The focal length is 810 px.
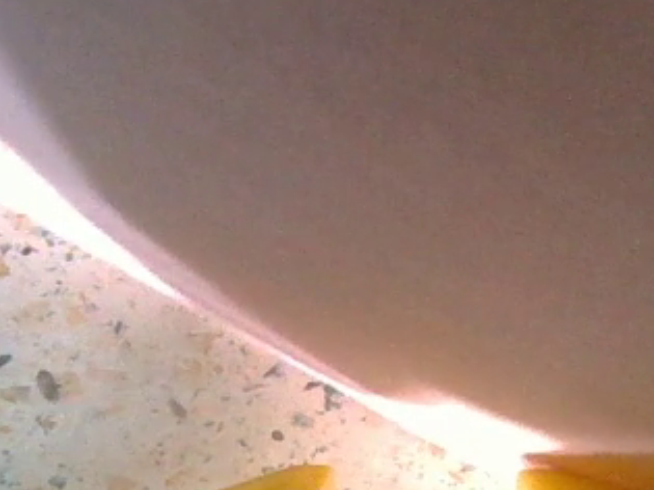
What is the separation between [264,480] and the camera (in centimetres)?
8.7

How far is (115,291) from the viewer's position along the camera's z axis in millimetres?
102

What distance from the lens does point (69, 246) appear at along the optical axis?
3.92 inches

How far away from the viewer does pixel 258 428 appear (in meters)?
0.109

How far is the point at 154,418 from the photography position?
0.103m

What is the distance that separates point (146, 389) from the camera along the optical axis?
103mm

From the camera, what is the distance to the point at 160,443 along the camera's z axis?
0.339 ft

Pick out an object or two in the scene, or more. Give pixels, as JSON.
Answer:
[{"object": "pink card", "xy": [540, 61]}]

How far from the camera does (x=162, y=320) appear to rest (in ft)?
0.341
